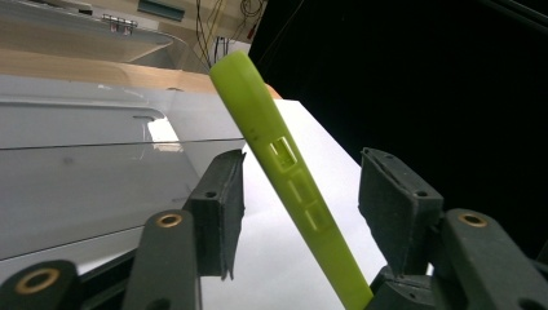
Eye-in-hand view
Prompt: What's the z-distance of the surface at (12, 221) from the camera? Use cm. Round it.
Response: approx. 16 centimeters

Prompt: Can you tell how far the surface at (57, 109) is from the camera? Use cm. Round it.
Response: approx. 28 centimeters

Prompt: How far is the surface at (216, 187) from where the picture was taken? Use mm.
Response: approx. 77 millimeters

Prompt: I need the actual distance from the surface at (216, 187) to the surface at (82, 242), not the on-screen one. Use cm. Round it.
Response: approx. 19 centimeters

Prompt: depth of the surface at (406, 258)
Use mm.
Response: approx. 78 millimeters

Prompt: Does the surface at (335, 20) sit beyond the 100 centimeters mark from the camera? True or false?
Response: true

